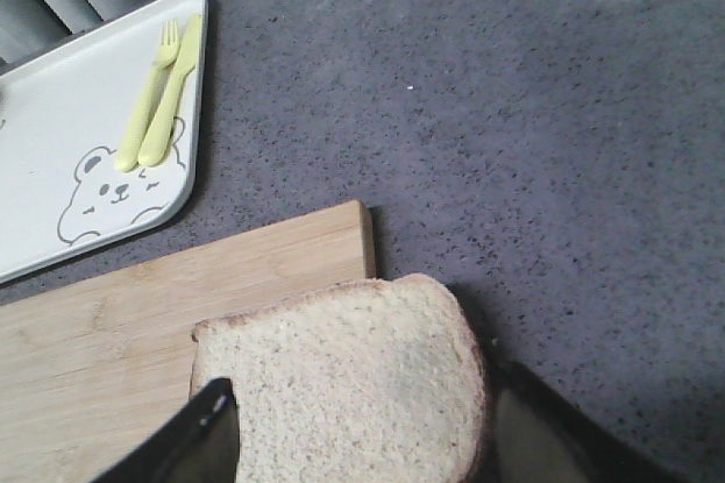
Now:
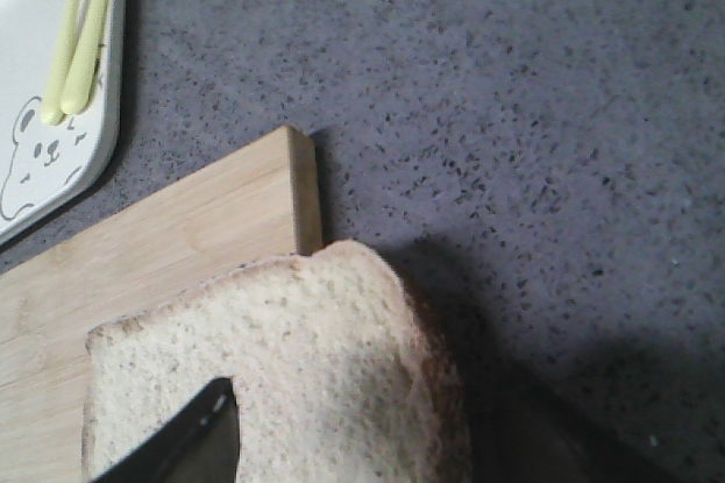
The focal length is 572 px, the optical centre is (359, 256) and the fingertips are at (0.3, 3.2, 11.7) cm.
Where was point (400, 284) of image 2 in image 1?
[457, 301]
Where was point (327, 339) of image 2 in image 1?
[403, 332]
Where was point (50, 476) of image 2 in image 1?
[130, 440]
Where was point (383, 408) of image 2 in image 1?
[443, 374]
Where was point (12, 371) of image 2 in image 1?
[85, 360]
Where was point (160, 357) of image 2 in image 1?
[264, 342]
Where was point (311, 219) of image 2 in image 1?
[371, 264]
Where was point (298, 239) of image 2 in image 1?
[366, 274]
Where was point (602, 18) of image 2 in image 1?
[573, 166]
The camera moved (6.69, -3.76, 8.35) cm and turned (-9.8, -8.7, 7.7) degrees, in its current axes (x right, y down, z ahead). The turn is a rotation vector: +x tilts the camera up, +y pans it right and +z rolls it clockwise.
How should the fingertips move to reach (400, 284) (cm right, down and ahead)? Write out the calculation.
In image 1: (457, 301)
Lens distortion: small
Without the rotation = (457, 301) rotated by (9.8, 8.7, -7.7) degrees = (549, 183)
Parallax in x = 549 - 400 = 149 px
Pixels from centre = 549 - 359 = 190 px
Depth = (focal length · move right - pixels from centre · move ahead) / parallax = (572 · 6.69 - 190 · 8.35) / 149 = (3826.68 - 1586.5) / 149 = 2240.18 / 149 = 15.0 cm
Right of the camera = (x - centre x) · depth / focal length = (400 - 359) · 15.0 / 572 = 1.1 cm
Down from the camera = (y - centre y) · depth / focal length = (284 - 256) · 15.0 / 572 = 0.7 cm
From the fingertips = (right, down, depth) - fingertips = (1.1, 0.7, 15.0) - (0.3, 3.2, 11.7) = (0.8, -2.5, 3.3) cm
Between the fingers? no
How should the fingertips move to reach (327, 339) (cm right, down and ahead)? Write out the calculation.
In image 1: (403, 332)
Lens distortion: small
Without the rotation = (403, 332) rotated by (9.8, 8.7, -7.7) degrees = (495, 222)
Parallax in x = 495 - 327 = 168 px
Pixels from centre = 495 - 359 = 136 px
Depth = (focal length · move right - pixels from centre · move ahead) / parallax = (572 · 6.69 - 136 · 8.35) / 168 = (3826.68 - 1135.6) / 168 = 2691.08 / 168 = 16.0 cm
Right of the camera = (x - centre x) · depth / focal length = (327 - 359) · 16.0 / 572 = -0.9 cm
Down from the camera = (y - centre y) · depth / focal length = (339 - 256) · 16.0 / 572 = 2.3 cm
From the fingertips = (right, down, depth) - fingertips = (-0.9, 2.3, 16.0) - (0.3, 3.2, 11.7) = (-1.2, -0.9, 4.3) cm
Between the fingers? no
